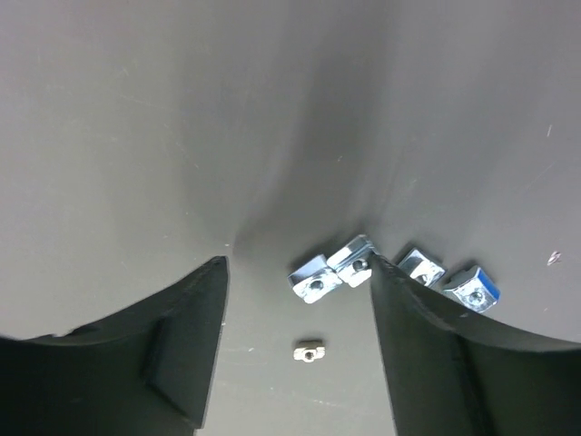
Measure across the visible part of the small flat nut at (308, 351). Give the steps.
True size: about 1.6 cm
Edge pixels: (293, 351), (325, 351)
Size in pixels = 325 - 293 = 32 px
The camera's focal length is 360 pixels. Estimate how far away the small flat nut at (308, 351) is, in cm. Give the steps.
Depth = focal length * true size / size in pixels = 360 * 1.6 / 32 = 18.0 cm
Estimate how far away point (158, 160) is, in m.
0.141
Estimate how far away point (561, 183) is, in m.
0.141
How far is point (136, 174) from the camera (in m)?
0.144
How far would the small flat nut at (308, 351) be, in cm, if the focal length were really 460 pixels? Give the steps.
Depth = focal length * true size / size in pixels = 460 * 1.6 / 32 = 23.0 cm
